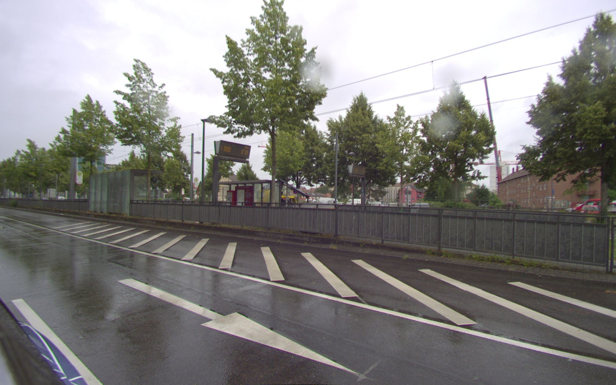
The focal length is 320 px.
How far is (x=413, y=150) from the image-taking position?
2066cm

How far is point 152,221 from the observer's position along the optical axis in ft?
53.1

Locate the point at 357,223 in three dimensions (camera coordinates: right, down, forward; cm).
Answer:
(147, 85, 868)

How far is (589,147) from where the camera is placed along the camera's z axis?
2241 cm

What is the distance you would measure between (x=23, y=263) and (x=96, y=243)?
11.5 ft

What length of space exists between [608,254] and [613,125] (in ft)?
67.9

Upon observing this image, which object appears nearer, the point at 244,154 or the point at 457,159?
the point at 244,154

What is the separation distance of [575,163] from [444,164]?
897 cm

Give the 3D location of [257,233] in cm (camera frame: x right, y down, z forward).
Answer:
(-157, 140, 1102)

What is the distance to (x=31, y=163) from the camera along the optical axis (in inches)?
1446

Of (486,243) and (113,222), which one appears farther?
(113,222)

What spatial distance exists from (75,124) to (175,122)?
16018 millimetres

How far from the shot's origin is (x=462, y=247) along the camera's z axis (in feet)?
22.9

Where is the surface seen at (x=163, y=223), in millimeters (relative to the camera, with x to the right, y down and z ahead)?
(-6704, 1477, 15376)

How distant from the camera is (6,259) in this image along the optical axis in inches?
318

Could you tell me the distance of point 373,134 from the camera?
32719 mm

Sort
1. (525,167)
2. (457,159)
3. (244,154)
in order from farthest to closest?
(457,159) > (525,167) > (244,154)

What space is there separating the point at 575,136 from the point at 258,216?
24.8m

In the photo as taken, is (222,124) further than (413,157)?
No

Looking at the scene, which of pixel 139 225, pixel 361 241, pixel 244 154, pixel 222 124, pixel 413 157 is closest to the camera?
pixel 361 241

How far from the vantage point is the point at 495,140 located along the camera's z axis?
28.7 m

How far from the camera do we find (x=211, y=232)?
1249 cm

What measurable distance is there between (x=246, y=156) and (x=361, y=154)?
21370mm
